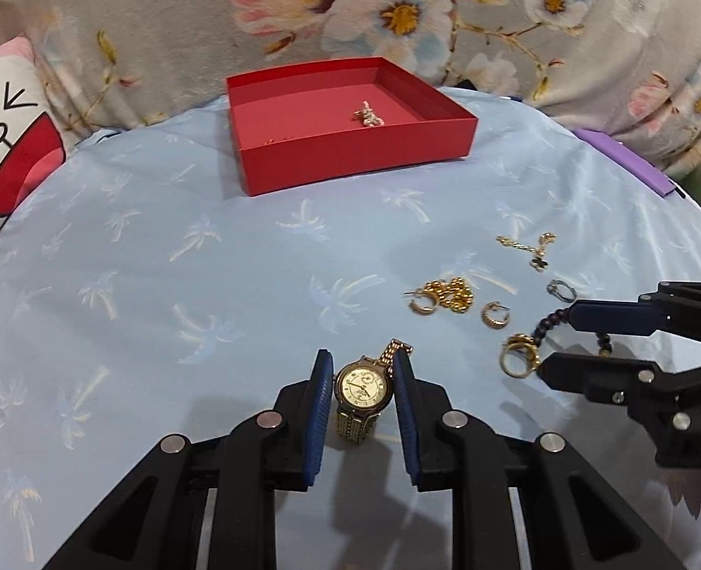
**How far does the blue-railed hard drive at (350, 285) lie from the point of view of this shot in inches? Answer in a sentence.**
No blue-railed hard drive in view, so I can't say.

**Determine whether the red box at (356, 163) or pixel (208, 256) is closer to the camera. Tell me briefly.**
Pretty sure it's pixel (208, 256).

**Find the pale blue bedsheet. Give the pixel, then the depth in inches.**
(160, 301), 7.1 inches

**Is a gold watch visible? Return a boolean.**
true

